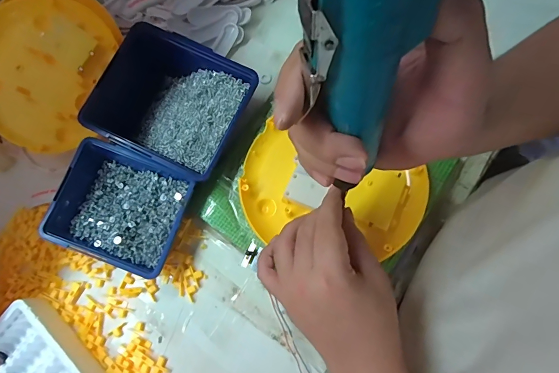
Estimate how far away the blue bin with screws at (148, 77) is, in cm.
43.1
